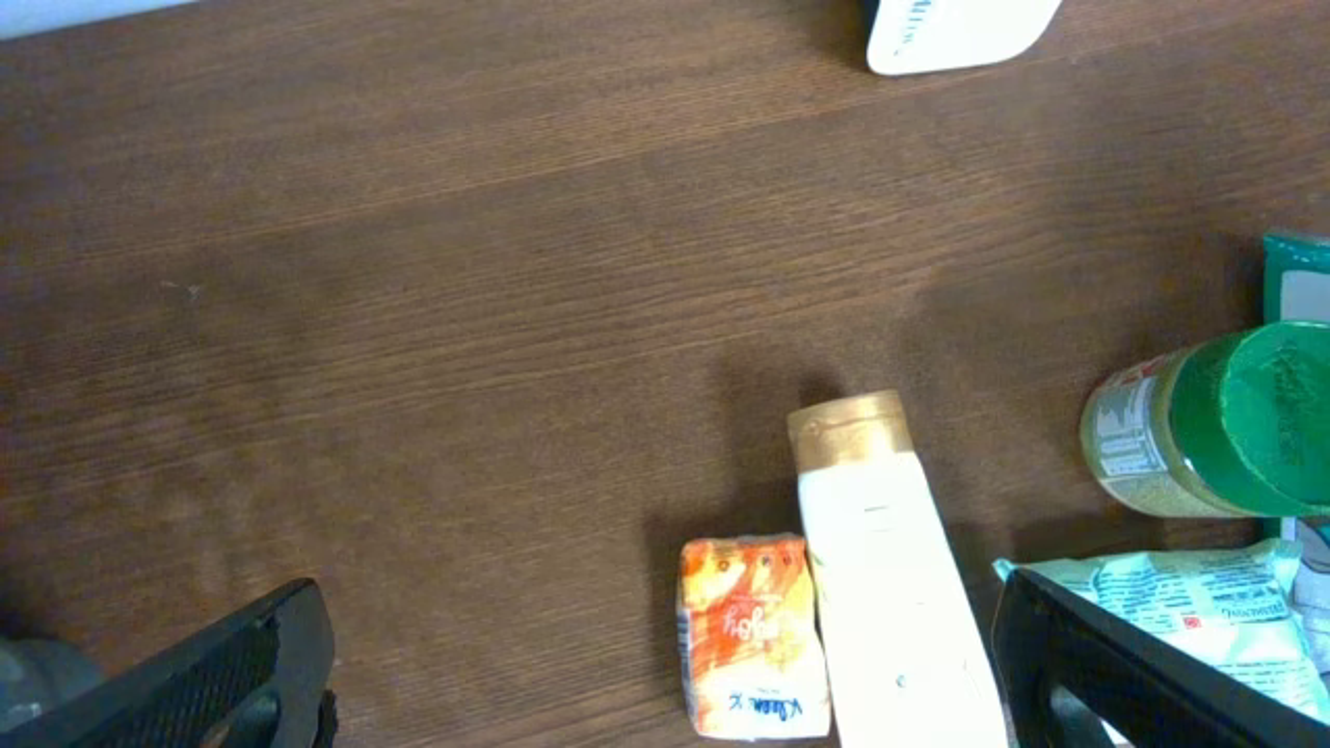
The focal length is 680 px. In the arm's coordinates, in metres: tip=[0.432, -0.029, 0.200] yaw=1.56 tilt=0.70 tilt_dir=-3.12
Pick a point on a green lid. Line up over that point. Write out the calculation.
Green lid: at (1249, 414)
Going straight down, the gripper lands at: (678, 570)
Error right in the image ≈ 0.194 m
Error up in the image ≈ 0.054 m
Image right, in the arm's axes = (cos(yaw), sin(yaw)) = (cos(1.56), sin(1.56)) = (0.011, 1.000)
Image up, in the arm's axes = (-sin(yaw), cos(yaw)) = (-1.000, 0.011)
Move = error right × image right + error up × image up = 0.194 × (0.011, 1.000) + 0.054 × (-1.000, 0.011) = (-0.052, 0.195) m
Goal = tip + move = (0.432, -0.029) + (-0.052, 0.195) = (0.380, 0.166) m
Length of the move = √((-0.052)² + 0.195²) = 0.202 m
Lined up to begin with (within 0.02 m)? 0.202 ≥ 0.02, so no
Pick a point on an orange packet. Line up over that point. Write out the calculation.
Orange packet: at (751, 647)
Going straight down, the gripper lands at: (678, 570)
Error right in the image ≈ 0.029 m
Error up in the image ≈ -0.029 m
Image right, in the arm's axes = (cos(yaw), sin(yaw)) = (cos(1.56), sin(1.56)) = (0.011, 1.000)
Image up, in the arm's axes = (-sin(yaw), cos(yaw)) = (-1.000, 0.011)
Move = error right × image right + error up × image up = 0.029 × (0.011, 1.000) + (-0.029) × (-1.000, 0.011) = (0.029, 0.029) m
Goal = tip + move = (0.432, -0.029) + (0.029, 0.029) = (0.461, 0.000) m
Length of the move = √(0.029² + 0.029²) = 0.041 m
Lined up to begin with (within 0.02 m)? 0.041 ≥ 0.02, so no
